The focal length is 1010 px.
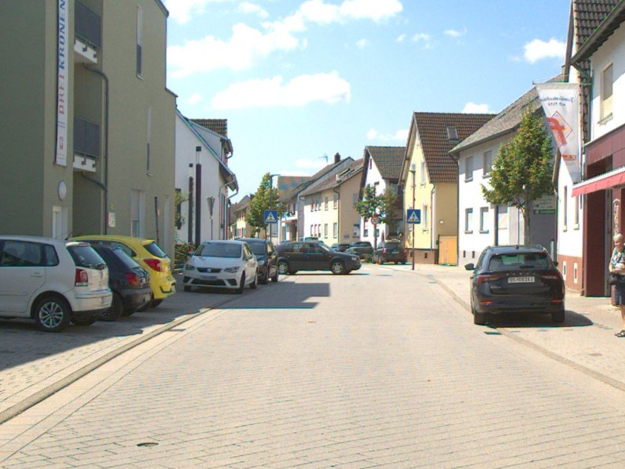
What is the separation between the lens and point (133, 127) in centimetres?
3298

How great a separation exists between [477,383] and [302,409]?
8.87ft

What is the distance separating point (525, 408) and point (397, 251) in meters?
56.8

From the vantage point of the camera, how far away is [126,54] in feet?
105

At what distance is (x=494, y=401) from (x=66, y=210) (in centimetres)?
1930

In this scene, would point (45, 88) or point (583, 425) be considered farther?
point (45, 88)

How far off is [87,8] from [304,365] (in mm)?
18928

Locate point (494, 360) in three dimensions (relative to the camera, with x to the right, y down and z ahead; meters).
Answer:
(2.38, 1.57, 13.10)

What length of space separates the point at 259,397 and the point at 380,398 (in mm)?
1141

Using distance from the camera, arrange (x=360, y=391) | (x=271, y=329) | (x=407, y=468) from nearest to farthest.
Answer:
(x=407, y=468) → (x=360, y=391) → (x=271, y=329)

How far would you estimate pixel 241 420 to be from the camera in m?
8.33

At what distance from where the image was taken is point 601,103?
2687cm

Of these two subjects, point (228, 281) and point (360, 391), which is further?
point (228, 281)

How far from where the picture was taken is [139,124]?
33.7 m

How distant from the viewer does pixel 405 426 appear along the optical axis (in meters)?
8.16

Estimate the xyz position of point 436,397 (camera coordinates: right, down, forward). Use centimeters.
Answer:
(119, 149, 965)

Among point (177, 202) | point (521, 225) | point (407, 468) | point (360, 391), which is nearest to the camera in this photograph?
point (407, 468)

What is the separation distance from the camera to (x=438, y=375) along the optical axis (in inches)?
446

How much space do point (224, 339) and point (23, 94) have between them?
38.7 feet

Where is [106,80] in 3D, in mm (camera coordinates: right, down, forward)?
(-6080, -4350, 29951)

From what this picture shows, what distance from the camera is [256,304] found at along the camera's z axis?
963 inches

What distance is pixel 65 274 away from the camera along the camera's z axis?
1630 centimetres

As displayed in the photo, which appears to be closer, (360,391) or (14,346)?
(360,391)
